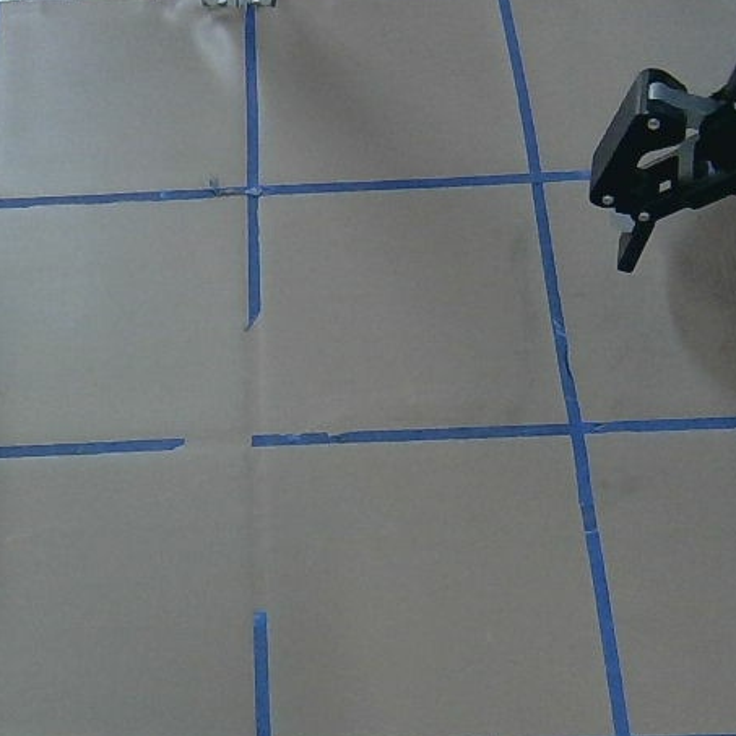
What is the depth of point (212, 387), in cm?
90.9
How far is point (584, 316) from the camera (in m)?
0.912
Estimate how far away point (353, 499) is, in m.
0.861
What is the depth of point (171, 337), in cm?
92.8
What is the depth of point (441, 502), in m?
0.856
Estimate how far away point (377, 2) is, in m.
1.057
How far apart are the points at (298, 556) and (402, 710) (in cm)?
13.4
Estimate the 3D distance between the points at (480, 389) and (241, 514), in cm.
21.5
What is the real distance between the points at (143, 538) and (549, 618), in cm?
30.2
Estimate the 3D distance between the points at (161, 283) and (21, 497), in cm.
21.8
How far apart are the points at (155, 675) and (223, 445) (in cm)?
18.6
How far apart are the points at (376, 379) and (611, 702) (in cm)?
29.7
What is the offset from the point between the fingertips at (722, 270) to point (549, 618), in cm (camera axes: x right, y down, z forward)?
-1.1, 20.6, 26.2
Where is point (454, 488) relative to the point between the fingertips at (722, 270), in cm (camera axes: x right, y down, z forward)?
-7.0, 11.4, 30.9
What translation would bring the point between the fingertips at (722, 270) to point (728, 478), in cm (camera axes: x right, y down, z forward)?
13.5, 10.6, 30.1
